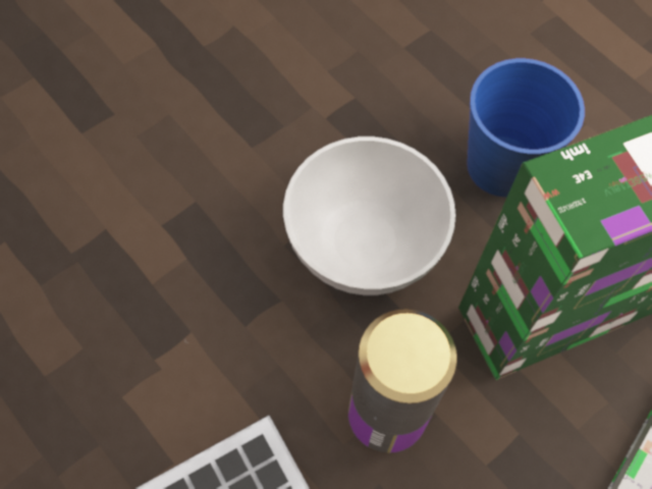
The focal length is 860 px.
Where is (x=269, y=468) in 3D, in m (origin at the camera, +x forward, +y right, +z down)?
(0.549, -0.036, 0.143)

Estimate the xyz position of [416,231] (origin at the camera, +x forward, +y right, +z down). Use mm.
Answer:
(632, 66, -9)

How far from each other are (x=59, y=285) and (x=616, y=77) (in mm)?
473

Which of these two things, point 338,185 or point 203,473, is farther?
point 338,185

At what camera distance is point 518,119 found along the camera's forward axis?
2.160 ft

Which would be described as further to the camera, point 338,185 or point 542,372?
point 338,185

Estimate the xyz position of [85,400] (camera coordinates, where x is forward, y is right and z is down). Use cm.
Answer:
(58.2, -16.4, 10.6)

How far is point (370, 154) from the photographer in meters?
0.63

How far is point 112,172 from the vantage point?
659mm

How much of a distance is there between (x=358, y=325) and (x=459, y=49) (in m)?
0.26

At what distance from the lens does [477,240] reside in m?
0.64

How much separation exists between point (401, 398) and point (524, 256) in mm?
104

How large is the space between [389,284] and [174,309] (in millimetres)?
158

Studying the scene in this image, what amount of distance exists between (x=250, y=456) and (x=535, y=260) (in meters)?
0.23

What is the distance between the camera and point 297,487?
54.7 cm

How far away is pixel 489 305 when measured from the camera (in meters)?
0.55

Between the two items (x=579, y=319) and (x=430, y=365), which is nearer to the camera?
(x=430, y=365)

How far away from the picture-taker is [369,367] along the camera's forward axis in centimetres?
45.8

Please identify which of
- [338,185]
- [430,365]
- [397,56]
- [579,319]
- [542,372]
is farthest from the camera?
[397,56]

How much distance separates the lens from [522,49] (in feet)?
2.36

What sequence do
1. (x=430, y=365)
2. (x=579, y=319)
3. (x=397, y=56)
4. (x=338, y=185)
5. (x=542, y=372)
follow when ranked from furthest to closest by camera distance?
(x=397, y=56) > (x=338, y=185) > (x=542, y=372) > (x=579, y=319) > (x=430, y=365)

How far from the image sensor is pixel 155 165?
0.66m

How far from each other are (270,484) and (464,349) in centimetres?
16.5
